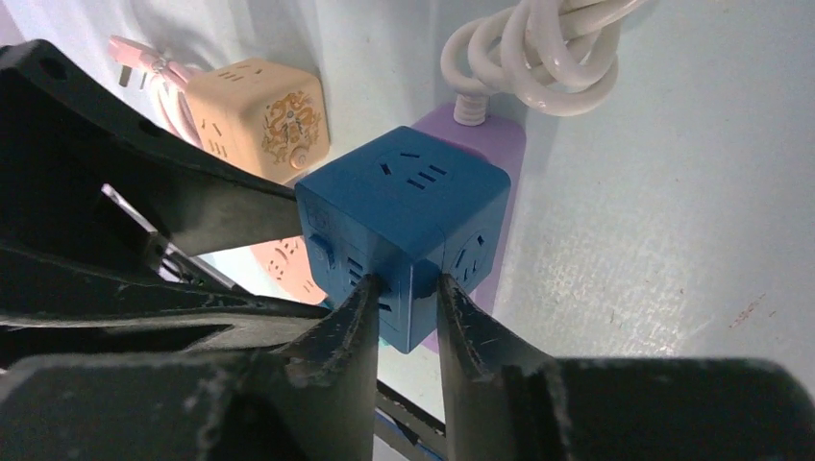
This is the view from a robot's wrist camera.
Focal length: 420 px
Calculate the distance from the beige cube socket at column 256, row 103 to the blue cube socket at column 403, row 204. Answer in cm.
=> My estimate is 11.8 cm.
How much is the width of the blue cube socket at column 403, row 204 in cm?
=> The blue cube socket at column 403, row 204: about 8.2 cm.
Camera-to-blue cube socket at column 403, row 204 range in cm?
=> It's 14.4 cm away.
